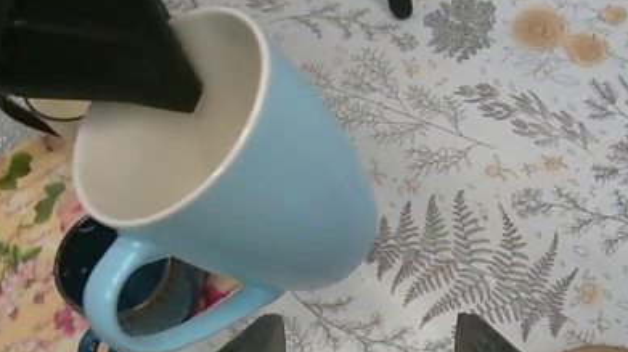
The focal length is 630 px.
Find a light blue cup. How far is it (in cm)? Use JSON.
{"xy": [248, 187], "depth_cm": 19.3}
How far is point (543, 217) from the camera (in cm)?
43.1
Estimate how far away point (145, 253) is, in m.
0.20
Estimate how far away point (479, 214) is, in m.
0.44
